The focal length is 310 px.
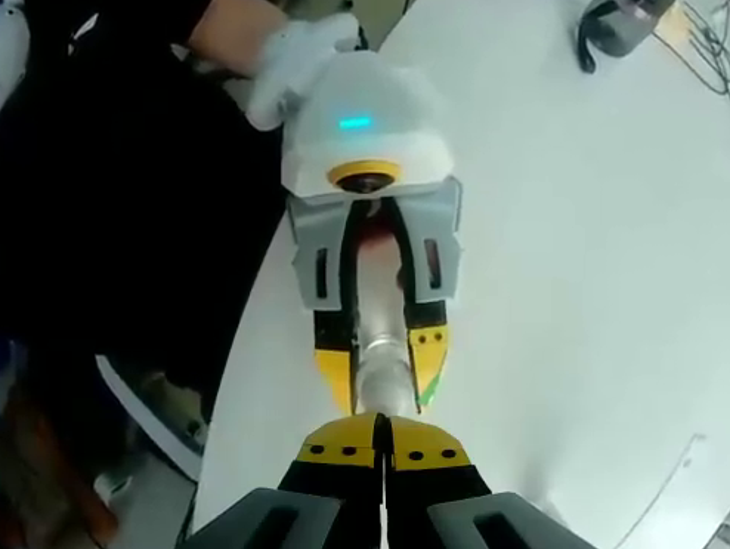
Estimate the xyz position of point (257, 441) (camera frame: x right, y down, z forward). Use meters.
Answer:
(-0.099, 0.149, 0.242)

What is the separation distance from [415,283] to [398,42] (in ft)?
0.772

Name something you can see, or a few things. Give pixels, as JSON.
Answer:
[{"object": "bottle", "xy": [383, 354]}]

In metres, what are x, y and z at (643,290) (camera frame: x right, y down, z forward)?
(0.268, 0.019, 0.215)

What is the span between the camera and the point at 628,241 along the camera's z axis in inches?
8.55

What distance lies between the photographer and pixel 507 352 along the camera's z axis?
229 mm

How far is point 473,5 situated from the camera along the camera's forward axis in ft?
0.755

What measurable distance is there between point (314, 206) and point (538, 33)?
31.1 centimetres

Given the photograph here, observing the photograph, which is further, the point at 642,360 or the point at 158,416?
the point at 158,416

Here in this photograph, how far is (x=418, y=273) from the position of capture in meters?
0.164

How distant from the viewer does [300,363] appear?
0.782 ft

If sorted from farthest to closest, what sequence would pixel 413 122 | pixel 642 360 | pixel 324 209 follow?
1. pixel 642 360
2. pixel 324 209
3. pixel 413 122

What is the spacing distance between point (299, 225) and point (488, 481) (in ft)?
0.885

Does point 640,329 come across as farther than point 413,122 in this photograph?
Yes

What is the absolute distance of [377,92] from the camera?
0.093m

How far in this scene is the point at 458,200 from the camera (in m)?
0.160

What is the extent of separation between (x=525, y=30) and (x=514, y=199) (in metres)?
0.204

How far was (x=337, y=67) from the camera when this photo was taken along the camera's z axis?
0.095 m
